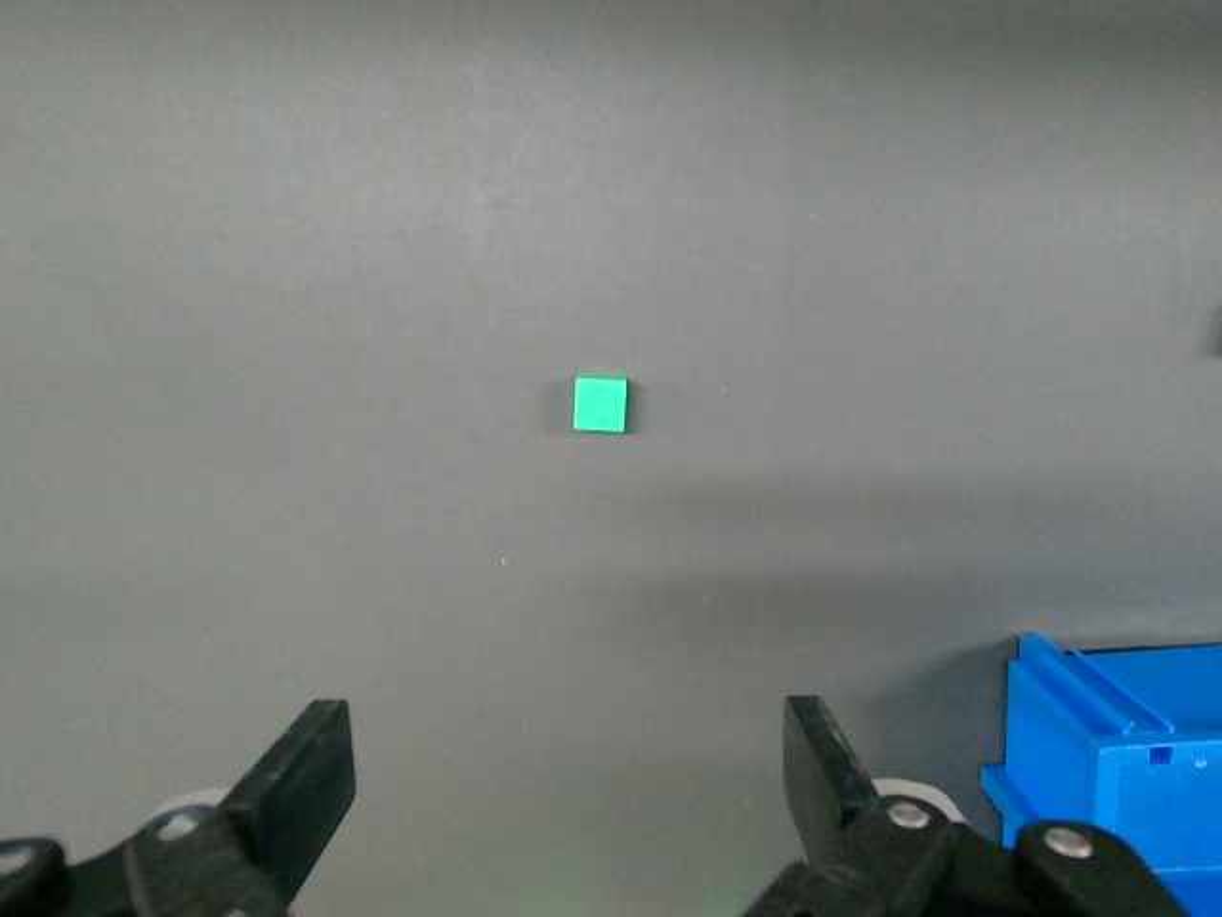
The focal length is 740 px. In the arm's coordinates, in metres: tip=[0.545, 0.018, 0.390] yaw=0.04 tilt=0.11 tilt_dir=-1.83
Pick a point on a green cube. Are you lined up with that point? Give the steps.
Green cube: at (600, 400)
Where the gripper would land: (619, 449)
Error right in the image ≈ -0.012 m
Error up in the image ≈ 0.040 m
Image right, in the arm's axes = (cos(yaw), sin(yaw)) = (cos(0.04), sin(0.04)) = (0.999, 0.040)
Image up, in the arm's axes = (-sin(yaw), cos(yaw)) = (-0.040, 0.999)
Move = error right × image right + error up × image up = -0.012 × (0.999, 0.040) + 0.040 × (-0.040, 0.999) = (-0.014, 0.039) m
New position = tip + move = (0.545, 0.018) + (-0.014, 0.039) = (0.531, 0.057) m
Length of the move = √((-0.014)² + 0.039²) = 0.041 m
Lined up (within 0.02 m)? 0.041 ≥ 0.02, so no
